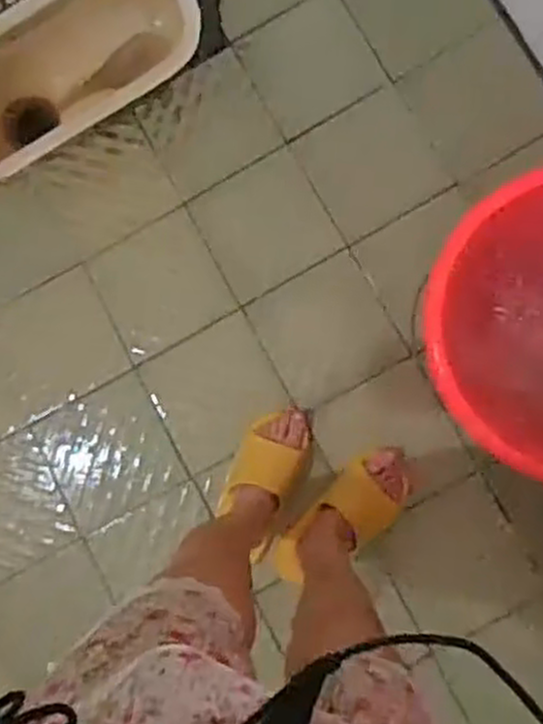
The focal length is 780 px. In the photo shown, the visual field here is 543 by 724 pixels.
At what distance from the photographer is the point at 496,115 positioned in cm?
116.7

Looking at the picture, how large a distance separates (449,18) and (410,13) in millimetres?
64

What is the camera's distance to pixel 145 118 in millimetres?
1269

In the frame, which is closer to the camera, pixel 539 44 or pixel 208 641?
pixel 208 641

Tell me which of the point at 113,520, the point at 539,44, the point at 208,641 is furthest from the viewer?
the point at 113,520

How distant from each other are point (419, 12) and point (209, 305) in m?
0.581

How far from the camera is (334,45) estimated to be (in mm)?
1225

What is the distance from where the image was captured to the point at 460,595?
1.185m

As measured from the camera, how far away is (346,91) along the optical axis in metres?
1.231

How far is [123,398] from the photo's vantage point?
127.3 centimetres

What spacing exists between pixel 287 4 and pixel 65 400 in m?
0.753

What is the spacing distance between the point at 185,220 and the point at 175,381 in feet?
0.865

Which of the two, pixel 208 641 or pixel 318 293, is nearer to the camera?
pixel 208 641

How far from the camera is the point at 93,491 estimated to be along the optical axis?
1274mm

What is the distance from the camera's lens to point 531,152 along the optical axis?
1.162 m

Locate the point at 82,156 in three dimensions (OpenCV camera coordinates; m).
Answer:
(-0.321, -0.355, 1.290)

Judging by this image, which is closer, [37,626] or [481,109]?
[481,109]

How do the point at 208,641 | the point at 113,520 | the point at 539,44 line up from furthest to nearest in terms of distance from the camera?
the point at 113,520 → the point at 539,44 → the point at 208,641

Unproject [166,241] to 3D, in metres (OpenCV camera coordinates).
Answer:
(-0.174, -0.205, 1.270)

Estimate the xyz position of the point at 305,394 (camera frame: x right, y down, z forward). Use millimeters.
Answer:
(55, 44, 1261)

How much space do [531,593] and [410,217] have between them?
22.54 inches

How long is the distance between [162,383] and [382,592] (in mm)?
458

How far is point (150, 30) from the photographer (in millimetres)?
1370
